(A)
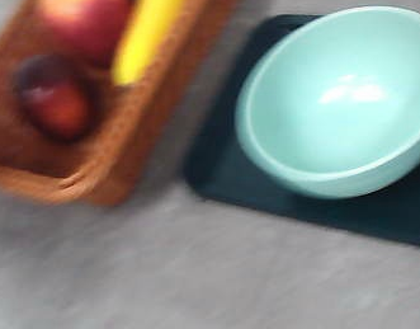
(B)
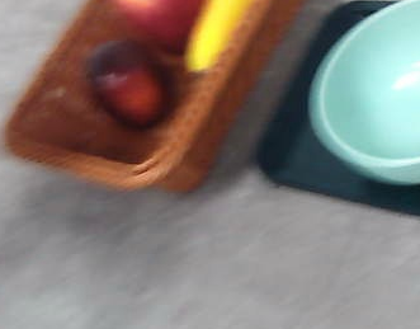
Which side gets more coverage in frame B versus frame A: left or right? left
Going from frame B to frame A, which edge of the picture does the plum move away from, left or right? right
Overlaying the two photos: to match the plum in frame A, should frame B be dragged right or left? left
